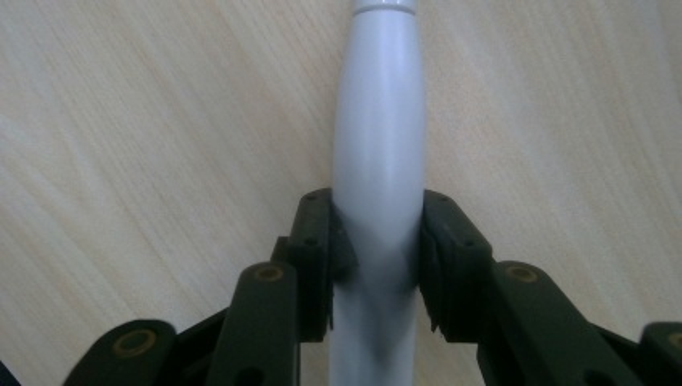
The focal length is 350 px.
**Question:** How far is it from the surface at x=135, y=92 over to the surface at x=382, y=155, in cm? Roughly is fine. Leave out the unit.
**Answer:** 8

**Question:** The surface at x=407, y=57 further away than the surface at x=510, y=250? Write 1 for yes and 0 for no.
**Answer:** 0

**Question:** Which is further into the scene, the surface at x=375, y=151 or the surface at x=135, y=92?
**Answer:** surface at x=135, y=92

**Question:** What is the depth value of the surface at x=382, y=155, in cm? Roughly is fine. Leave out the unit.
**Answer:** 8

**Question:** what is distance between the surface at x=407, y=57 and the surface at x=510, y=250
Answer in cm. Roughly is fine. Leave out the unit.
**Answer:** 8

